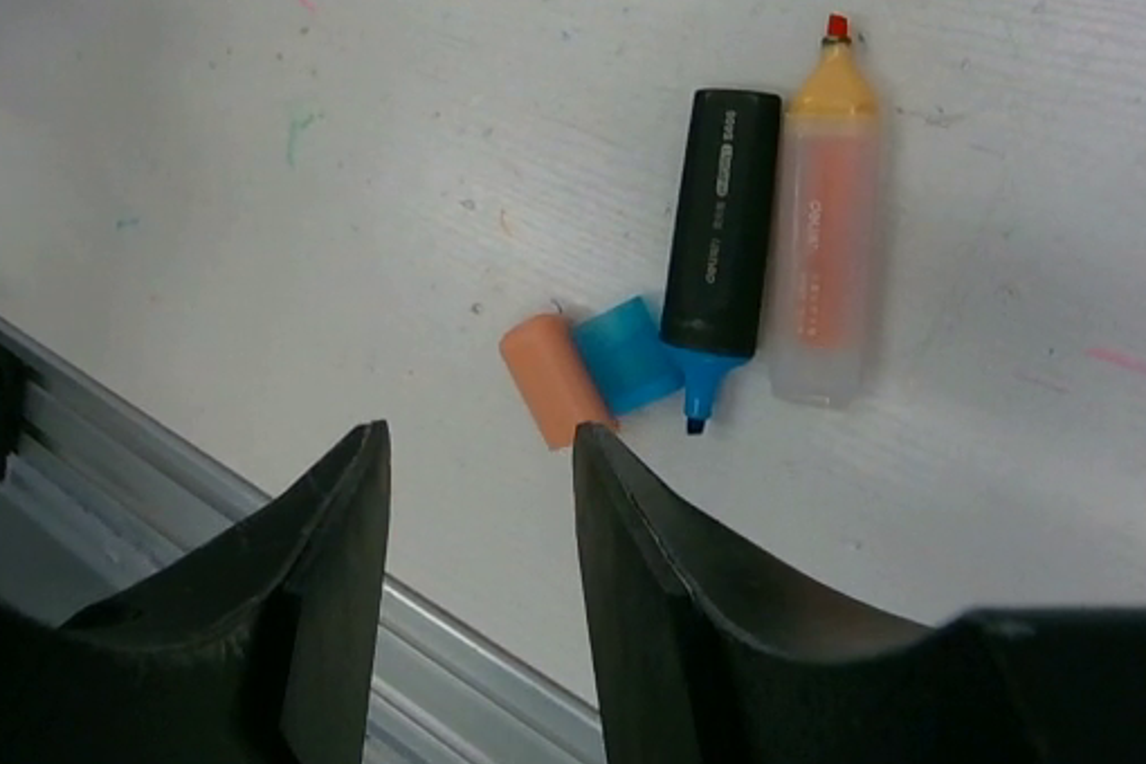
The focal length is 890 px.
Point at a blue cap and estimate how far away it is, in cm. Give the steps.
Pixel: (632, 369)
Edges: (606, 313), (650, 401)
Span in the image = √((650 − 606)² + (401 − 313)²) = 98 px
Actual span ≈ 3.0 cm
Distance from the camera = focal length × actual span / span in the image = 890 × 3.0 / 98 = 27.2 cm
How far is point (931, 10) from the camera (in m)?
0.22
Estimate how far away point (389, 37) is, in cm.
30.8
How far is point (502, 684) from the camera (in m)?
0.31
